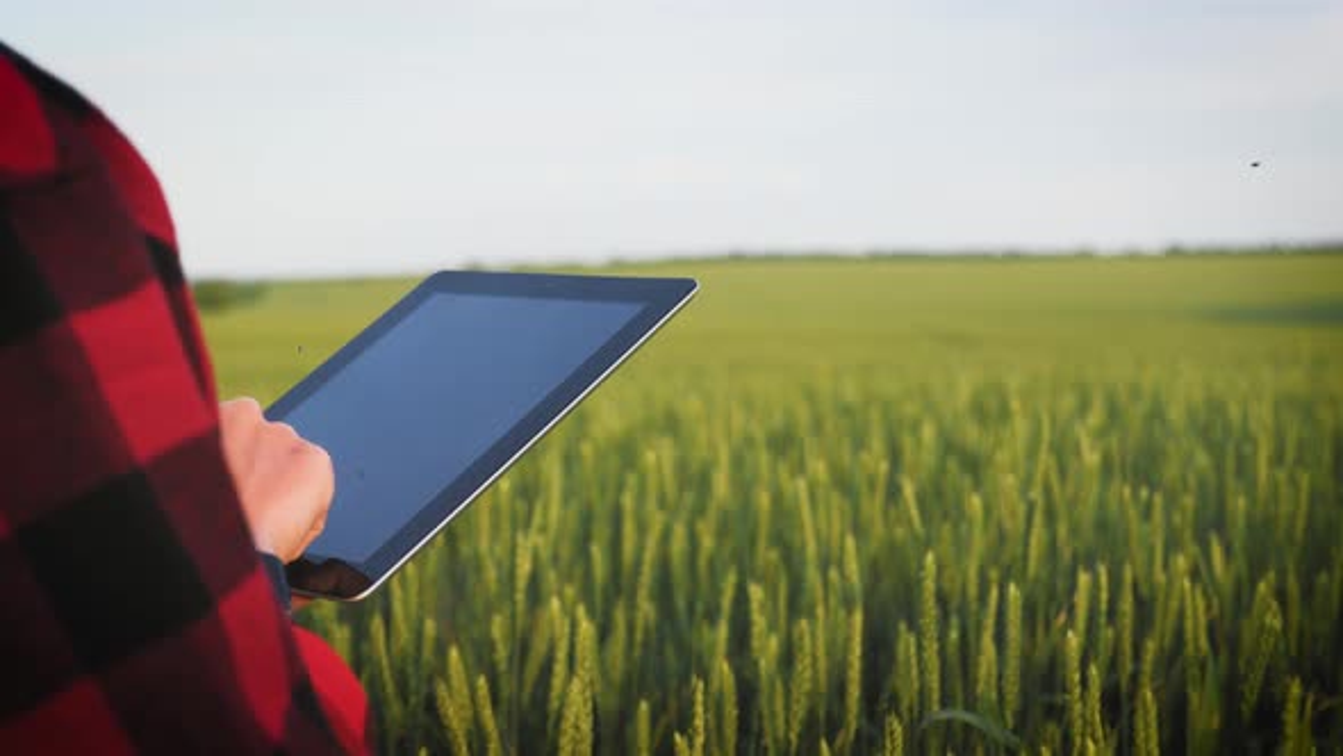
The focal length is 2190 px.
Looking through the camera, the tablet is about 40.0in away.
The estimate for the length of the tablet is 9.1in.
